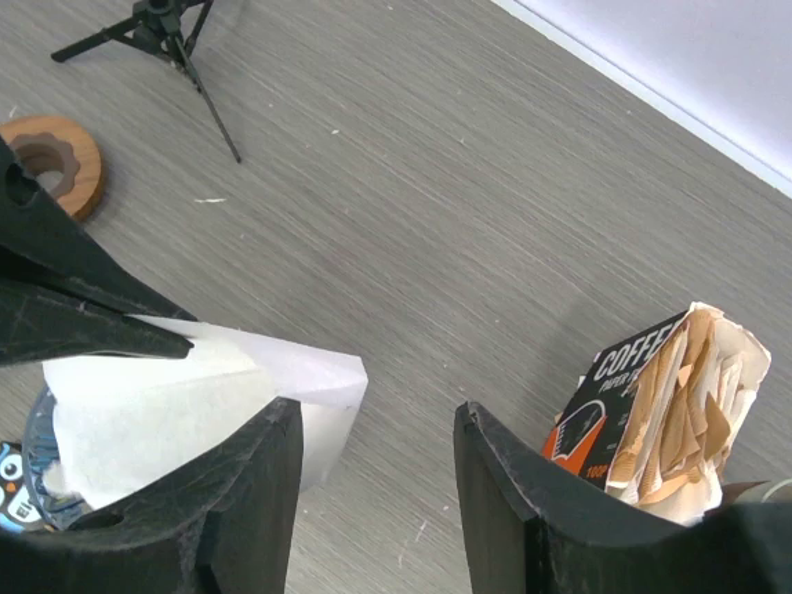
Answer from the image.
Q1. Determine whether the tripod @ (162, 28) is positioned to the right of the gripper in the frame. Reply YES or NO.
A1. NO

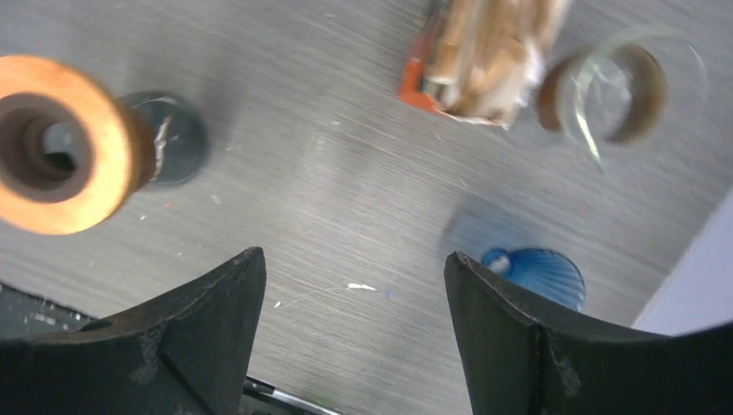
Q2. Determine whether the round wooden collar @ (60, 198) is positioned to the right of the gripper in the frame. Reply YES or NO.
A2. NO

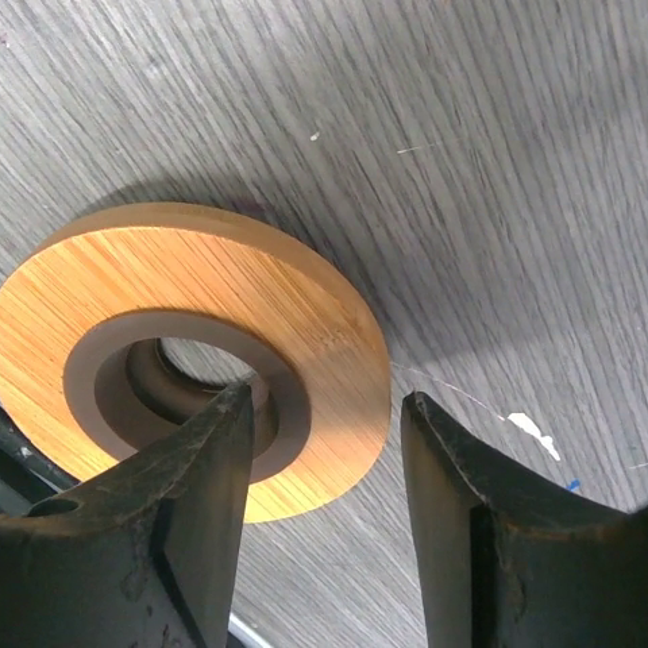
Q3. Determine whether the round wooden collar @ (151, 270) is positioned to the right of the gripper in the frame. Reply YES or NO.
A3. NO

